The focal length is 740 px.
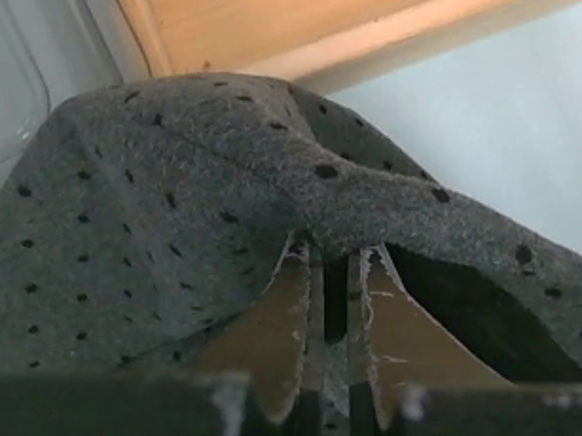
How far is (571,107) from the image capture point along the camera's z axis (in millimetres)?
407

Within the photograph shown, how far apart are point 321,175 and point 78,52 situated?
0.315 meters

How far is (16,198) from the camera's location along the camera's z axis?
0.175 m

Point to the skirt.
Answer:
(171, 211)

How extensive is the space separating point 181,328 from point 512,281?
0.261ft

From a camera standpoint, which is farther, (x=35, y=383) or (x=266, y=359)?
(x=266, y=359)

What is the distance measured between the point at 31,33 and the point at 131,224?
28.9 cm

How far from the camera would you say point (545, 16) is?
413 millimetres

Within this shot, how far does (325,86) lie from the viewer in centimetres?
39.1

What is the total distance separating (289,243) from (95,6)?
0.834ft

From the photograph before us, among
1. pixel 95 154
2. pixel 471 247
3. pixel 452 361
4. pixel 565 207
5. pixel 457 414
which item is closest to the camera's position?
pixel 457 414

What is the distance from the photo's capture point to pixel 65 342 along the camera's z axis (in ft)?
0.618

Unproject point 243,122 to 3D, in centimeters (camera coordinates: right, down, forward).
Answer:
(-1.0, -2.1, 15.6)

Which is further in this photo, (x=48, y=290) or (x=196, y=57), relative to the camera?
(x=196, y=57)

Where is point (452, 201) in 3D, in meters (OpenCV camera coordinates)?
(0.031, -0.003, 0.140)

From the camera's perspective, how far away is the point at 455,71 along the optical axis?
1.352 feet

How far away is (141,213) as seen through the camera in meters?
0.172

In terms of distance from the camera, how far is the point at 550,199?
401 mm
